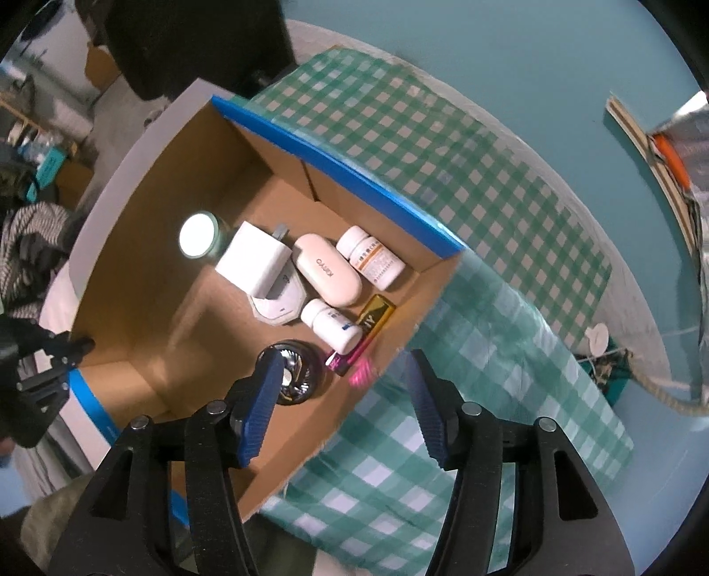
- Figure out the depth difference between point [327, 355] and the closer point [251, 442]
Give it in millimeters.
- 172mm.
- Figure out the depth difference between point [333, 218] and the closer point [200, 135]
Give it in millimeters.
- 77mm.
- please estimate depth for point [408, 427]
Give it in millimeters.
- 237mm.
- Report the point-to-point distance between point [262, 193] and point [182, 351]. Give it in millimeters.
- 189mm.
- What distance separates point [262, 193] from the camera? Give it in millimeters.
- 261mm.
